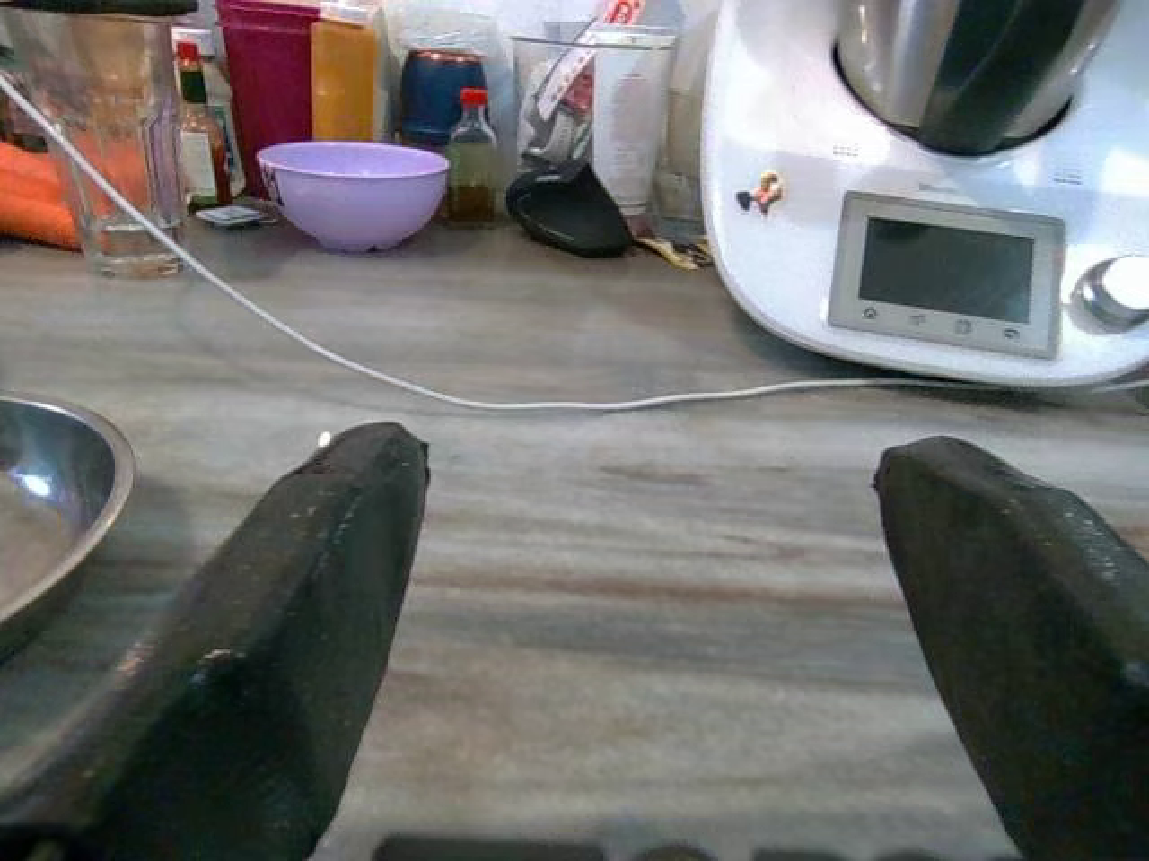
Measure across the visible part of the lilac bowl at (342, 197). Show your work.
Physical span ≈ 11.8 cm
Opposite edges: (271, 197), (440, 197)
Apparent span = 440 − 271 = 169 px
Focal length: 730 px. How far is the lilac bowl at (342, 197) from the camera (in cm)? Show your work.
Distance = focal length × physical span / apparent span = 730 × 11.8 / 169 = 51.0 cm
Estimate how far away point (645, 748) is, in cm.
19.1
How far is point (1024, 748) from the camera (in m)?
0.071
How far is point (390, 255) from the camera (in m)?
0.547
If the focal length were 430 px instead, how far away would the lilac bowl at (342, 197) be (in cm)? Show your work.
Distance = focal length × physical span / apparent span = 430 × 11.8 / 169 = 30.0 cm
